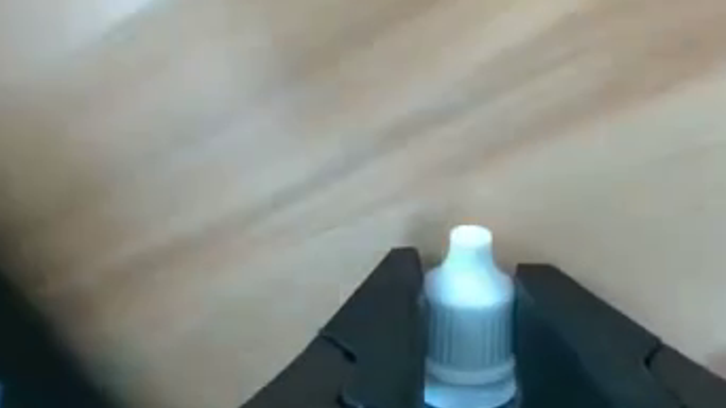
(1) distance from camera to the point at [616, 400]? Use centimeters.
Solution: 6.4 cm.
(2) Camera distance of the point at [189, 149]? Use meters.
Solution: 0.109 m.
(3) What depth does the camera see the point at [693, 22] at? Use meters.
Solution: 0.076 m.
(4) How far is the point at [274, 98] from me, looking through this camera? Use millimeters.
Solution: 100 mm.
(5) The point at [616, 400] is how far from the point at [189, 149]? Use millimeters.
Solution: 73 mm.
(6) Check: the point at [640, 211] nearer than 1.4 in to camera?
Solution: No.
